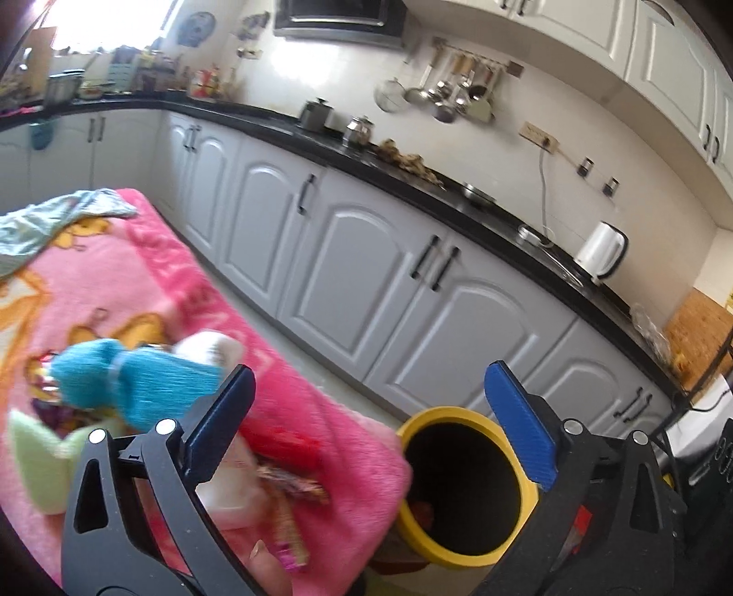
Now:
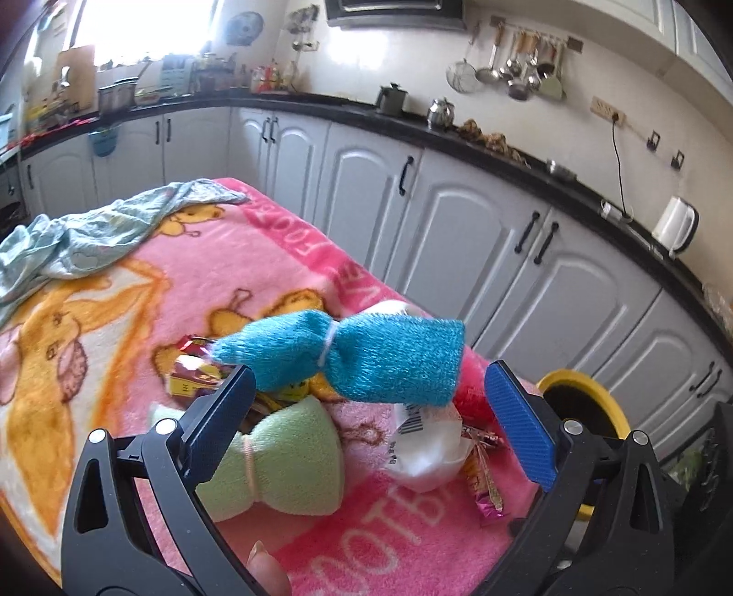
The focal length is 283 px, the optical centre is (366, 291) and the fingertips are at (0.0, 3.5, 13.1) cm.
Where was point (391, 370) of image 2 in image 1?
[154, 406]
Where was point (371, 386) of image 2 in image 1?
[143, 419]
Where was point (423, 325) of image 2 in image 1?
[182, 366]
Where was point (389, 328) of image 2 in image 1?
[158, 365]
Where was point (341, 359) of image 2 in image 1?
[124, 389]
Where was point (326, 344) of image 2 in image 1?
[110, 372]
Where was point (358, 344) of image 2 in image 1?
[135, 377]
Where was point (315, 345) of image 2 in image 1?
[102, 373]
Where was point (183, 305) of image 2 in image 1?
[54, 320]
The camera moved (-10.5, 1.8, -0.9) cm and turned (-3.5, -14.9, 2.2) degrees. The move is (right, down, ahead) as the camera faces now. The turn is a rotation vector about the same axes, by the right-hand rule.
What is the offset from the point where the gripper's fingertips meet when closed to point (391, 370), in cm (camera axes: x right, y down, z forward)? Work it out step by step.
In image 1: (154, 406)
Lens distortion: too large to triangulate
Depth by eye ≈ 16.7 cm
Right of the camera = (x - centre x) · depth / focal length = (391 - 366) · 16.7 / 283 = 1.5 cm
Down from the camera = (y - centre y) · depth / focal length = (370 - 291) · 16.7 / 283 = 4.7 cm
Offset = (right, down, depth) - fingertips = (1.5, 4.7, 16.7) - (0.0, 3.5, 13.1) = (1.5, 1.2, 3.6) cm
Would closing now pinch that exact spot? no
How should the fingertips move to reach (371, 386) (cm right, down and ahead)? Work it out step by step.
In image 1: (143, 419)
Lens distortion: too large to triangulate
Depth by eye ≈ 16.8 cm
Right of the camera ≈ 0.3 cm
Down from the camera ≈ 5.9 cm
Offset = (right, down, depth) - fingertips = (0.3, 5.9, 16.8) - (0.0, 3.5, 13.1) = (0.3, 2.4, 3.7) cm
Would closing now pinch that exact spot? no
